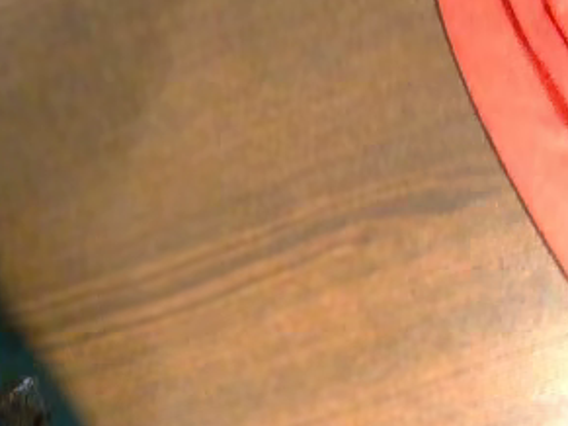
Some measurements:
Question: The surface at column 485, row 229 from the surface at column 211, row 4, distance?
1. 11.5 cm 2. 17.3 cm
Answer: 2

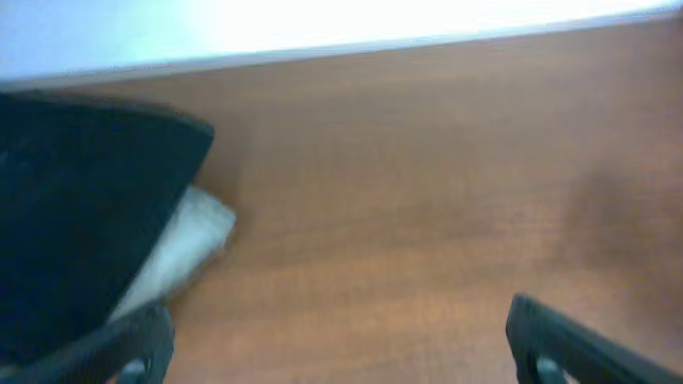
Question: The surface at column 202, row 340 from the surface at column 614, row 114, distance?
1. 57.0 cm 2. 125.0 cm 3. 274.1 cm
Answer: 1

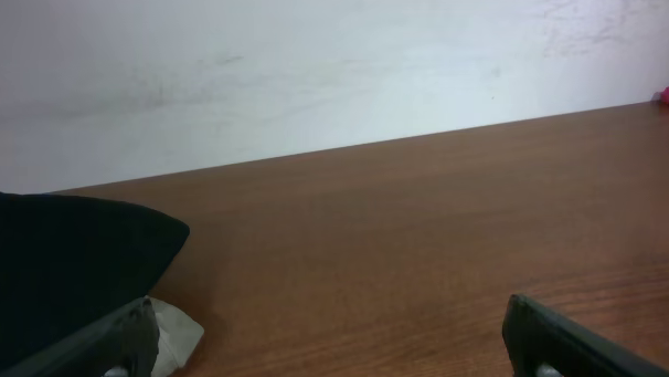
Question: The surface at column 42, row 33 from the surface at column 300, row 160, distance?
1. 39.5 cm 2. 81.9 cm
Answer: 1

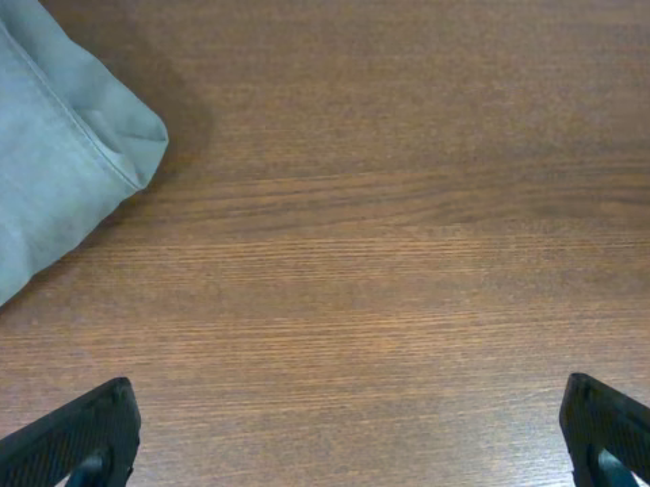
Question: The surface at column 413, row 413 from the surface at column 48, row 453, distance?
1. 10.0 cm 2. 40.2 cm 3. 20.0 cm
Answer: 3

